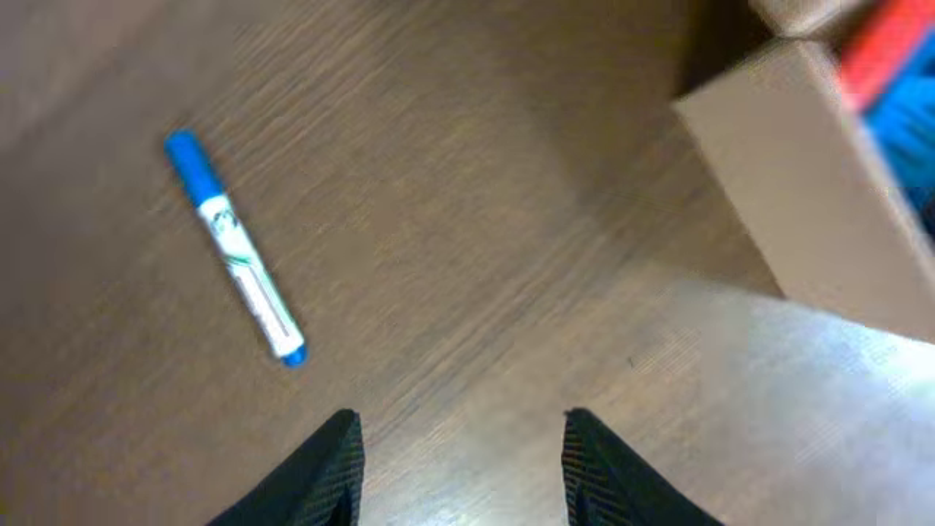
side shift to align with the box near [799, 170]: 5.5 in to the right
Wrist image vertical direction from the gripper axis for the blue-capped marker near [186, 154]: up
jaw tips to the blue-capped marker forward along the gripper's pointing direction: 7.2 in
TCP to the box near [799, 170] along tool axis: 4.9 in
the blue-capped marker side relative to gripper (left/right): left
